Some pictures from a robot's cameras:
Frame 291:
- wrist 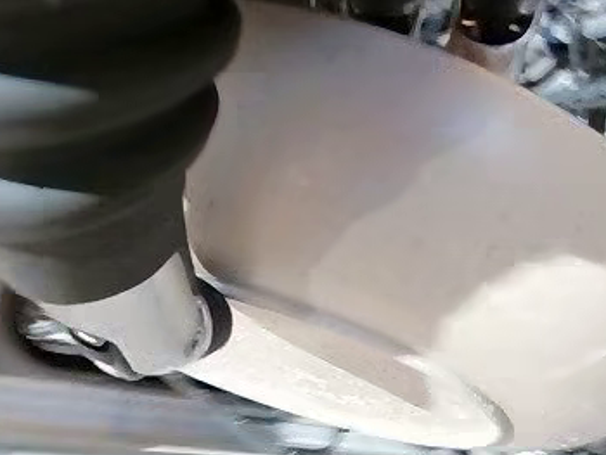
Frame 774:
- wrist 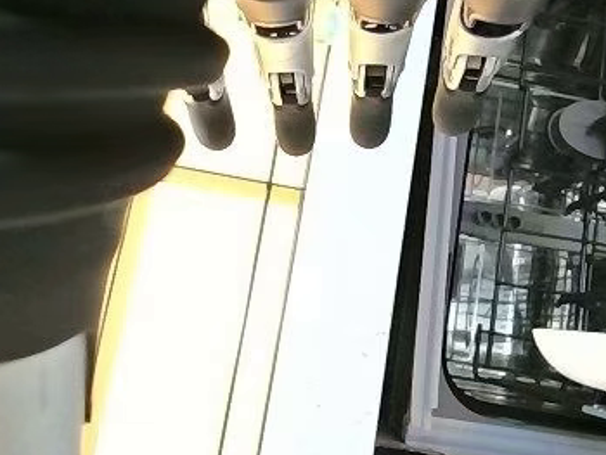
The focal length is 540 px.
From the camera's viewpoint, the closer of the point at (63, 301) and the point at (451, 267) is the point at (63, 301).
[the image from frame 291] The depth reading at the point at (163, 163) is 6.2 cm.
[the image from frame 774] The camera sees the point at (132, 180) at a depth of 6.2 cm.
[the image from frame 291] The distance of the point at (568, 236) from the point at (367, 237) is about 3.4 cm.
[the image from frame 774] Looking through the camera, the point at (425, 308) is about 30.6 cm away.
